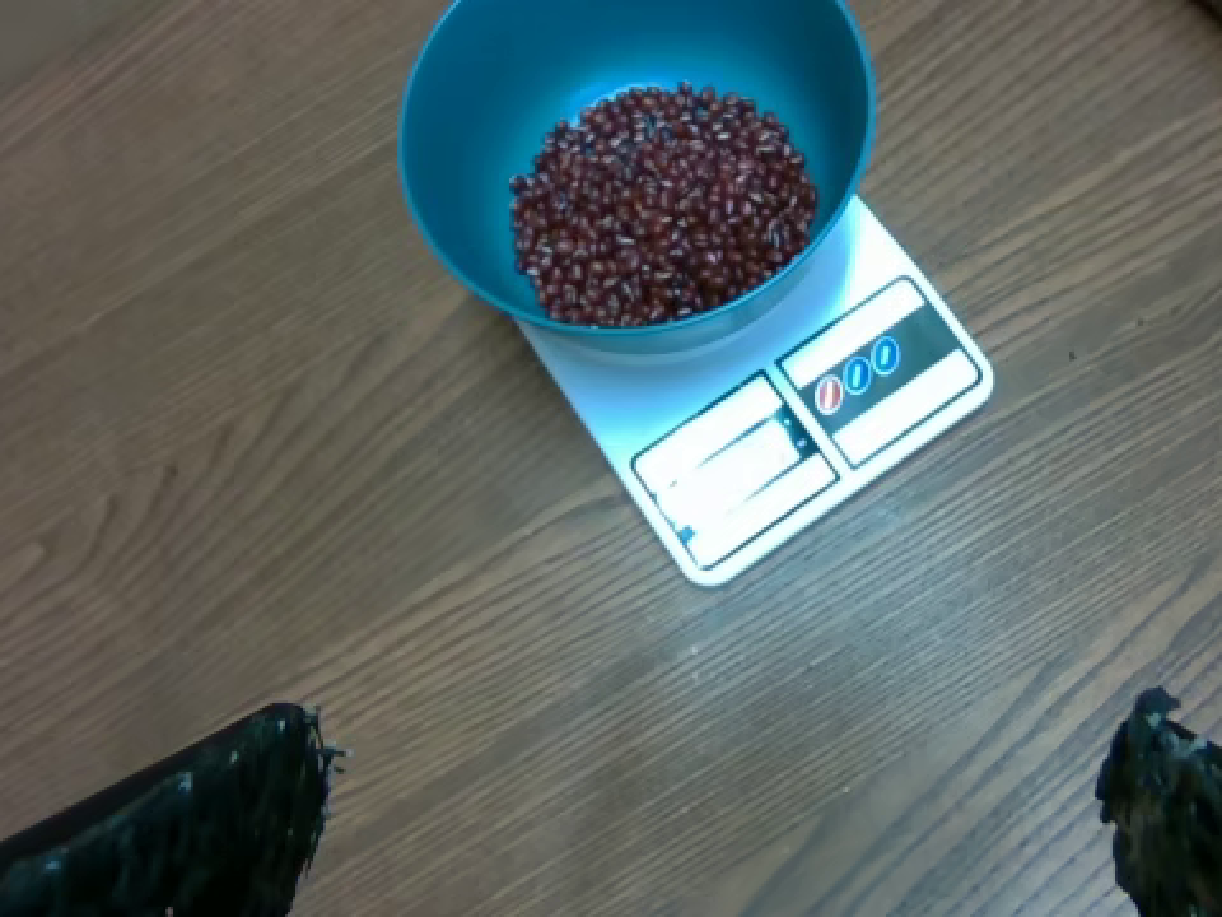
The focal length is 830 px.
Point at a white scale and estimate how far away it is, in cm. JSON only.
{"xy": [754, 424], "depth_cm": 34.3}
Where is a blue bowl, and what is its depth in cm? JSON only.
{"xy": [523, 59], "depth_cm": 33.4}
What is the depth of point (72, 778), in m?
0.355
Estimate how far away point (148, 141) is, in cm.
43.5
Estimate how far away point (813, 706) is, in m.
0.333
